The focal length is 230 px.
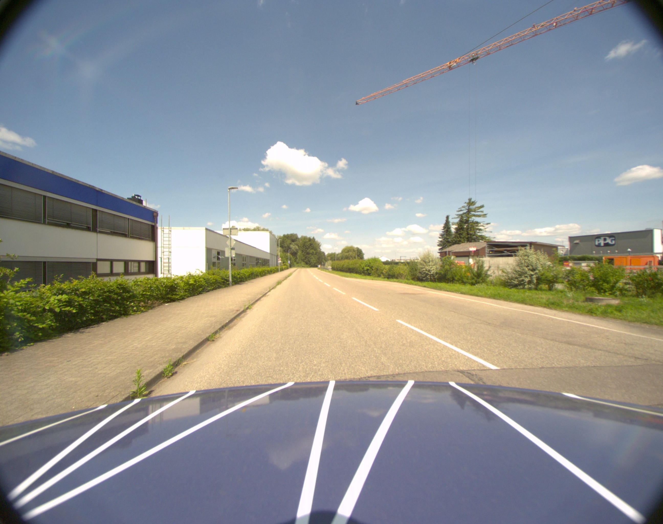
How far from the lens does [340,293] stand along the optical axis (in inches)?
521

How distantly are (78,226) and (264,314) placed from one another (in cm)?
1158

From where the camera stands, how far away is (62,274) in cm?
1099

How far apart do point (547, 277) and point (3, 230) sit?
79.7 ft

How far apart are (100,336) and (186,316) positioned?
2.13m

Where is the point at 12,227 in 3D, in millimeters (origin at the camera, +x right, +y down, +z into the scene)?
(-12422, -1439, 9022)

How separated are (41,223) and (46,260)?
1.60 meters

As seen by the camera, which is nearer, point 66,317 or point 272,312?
point 66,317

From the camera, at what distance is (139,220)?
52.6ft

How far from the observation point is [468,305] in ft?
31.9

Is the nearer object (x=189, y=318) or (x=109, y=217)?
(x=189, y=318)

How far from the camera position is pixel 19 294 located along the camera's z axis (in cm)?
429

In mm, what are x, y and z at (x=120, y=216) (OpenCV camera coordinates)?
(-13132, -2967, 14421)

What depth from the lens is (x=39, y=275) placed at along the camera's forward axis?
10040mm

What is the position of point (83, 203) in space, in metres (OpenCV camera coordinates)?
(-12.79, -3.15, 11.94)

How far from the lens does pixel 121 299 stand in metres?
6.45

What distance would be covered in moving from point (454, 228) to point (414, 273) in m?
45.6

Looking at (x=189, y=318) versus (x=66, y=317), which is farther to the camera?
(x=189, y=318)

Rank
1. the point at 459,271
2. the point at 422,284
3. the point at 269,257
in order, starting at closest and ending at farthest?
the point at 459,271 < the point at 422,284 < the point at 269,257

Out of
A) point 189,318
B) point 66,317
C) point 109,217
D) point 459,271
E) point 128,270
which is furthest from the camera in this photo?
point 459,271

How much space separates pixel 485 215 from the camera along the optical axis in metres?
61.3

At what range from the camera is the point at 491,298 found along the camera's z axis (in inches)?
437

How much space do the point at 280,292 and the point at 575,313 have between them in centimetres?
1325
